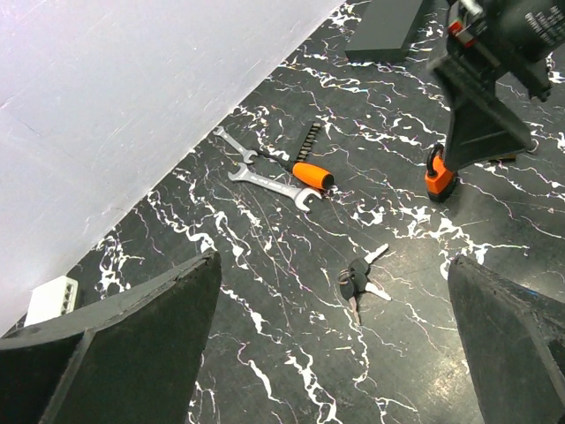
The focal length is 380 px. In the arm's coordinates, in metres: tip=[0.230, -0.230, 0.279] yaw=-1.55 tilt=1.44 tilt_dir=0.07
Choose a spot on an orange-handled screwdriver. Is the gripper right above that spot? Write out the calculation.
Orange-handled screwdriver: pixel (312, 173)
Spot straight below the gripper: (435, 373)
Offset right in the picture ≈ -0.126 m
Offset up in the picture ≈ 0.255 m
Picture right, in the arm's axes = (cos(yaw), sin(yaw)) = (cos(-1.55), sin(-1.55)) = (0.021, -1.000)
Picture up, in the arm's axes = (-sin(yaw), cos(yaw)) = (1.000, 0.021)
Move = offset right * picture right + offset up * picture up = -0.126 * (0.021, -1.000) + 0.255 * (1.000, 0.021) = (0.252, 0.131) m
Goal = tip + move = (0.230, -0.230) + (0.252, 0.131) = (0.482, -0.099) m
Length of the move = sqrt(0.252^2 + 0.131^2) = 0.284 m
Lined up (within 0.02 m)? 0.284 >= 0.02, so no
